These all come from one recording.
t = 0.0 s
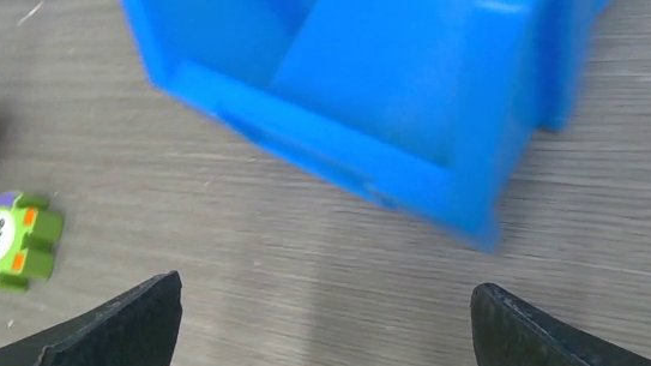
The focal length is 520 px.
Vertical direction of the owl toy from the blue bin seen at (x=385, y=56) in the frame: down
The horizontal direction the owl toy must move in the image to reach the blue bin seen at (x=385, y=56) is right.
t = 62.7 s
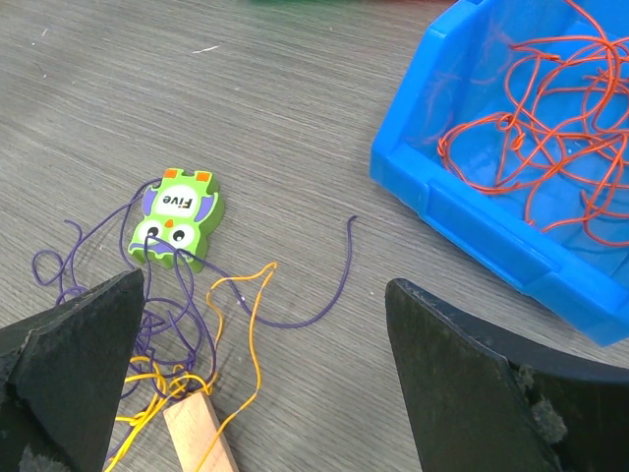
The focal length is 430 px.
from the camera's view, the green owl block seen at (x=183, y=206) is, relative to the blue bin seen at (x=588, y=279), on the left.
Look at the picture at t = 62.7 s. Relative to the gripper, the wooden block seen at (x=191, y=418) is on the left.
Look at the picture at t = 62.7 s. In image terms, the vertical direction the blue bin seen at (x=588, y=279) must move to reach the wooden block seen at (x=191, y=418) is down.
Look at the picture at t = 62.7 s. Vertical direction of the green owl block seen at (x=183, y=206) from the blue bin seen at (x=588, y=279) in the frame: up
